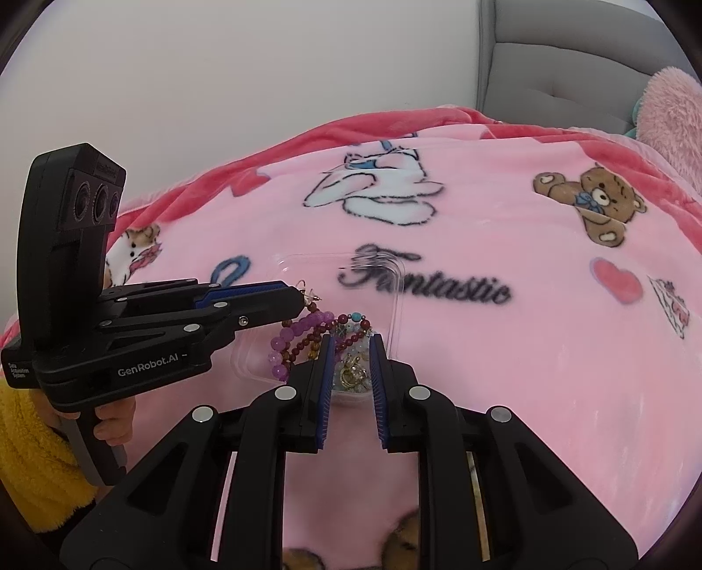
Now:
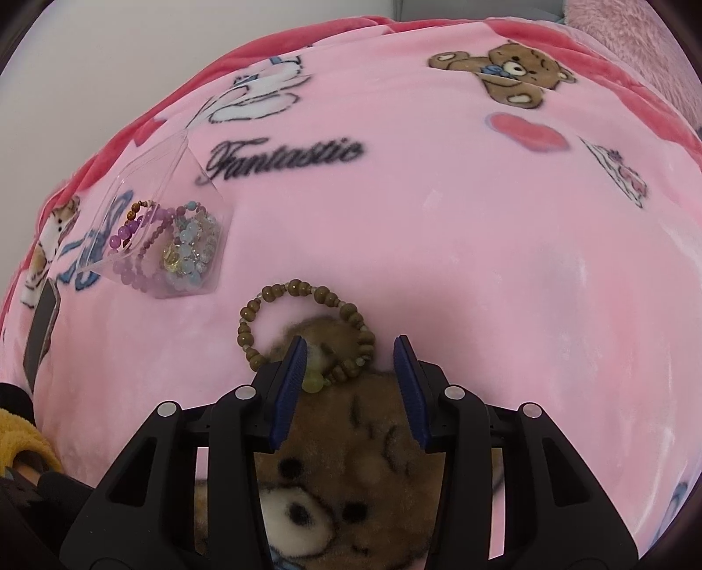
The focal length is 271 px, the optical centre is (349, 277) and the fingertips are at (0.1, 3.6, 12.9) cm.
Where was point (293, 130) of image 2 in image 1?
[443, 253]
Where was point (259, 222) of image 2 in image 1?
[426, 350]
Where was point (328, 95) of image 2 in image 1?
[463, 214]
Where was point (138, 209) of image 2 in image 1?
[301, 310]
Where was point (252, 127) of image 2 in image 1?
[399, 236]
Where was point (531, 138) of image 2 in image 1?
[620, 289]
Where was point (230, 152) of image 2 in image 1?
[380, 260]
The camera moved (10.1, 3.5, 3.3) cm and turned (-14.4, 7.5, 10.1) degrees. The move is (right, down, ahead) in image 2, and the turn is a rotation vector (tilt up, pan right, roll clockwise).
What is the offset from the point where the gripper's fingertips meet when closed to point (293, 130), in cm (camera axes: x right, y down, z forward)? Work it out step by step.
Same point in image 1: (443, 253)
Lens distortion: too large to triangulate
Depth: about 22.1 cm
Right of the camera: about -5.2 cm
Down from the camera: about -13.7 cm
Offset = (right, down, depth) - fingertips = (-5.2, -13.7, 22.1) - (0.1, 3.6, 12.9) = (-5.3, -17.3, 9.2) cm
Would the fingertips close on that exact spot? no
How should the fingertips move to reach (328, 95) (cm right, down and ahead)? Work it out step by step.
Same point in image 1: (463, 214)
Lens distortion: too large to triangulate
Depth: about 25.1 cm
Right of the camera: about -2.3 cm
Down from the camera: about -20.2 cm
Offset = (right, down, depth) - fingertips = (-2.3, -20.2, 25.1) - (0.1, 3.6, 12.9) = (-2.4, -23.8, 12.2) cm
Would the fingertips close on that exact spot? no
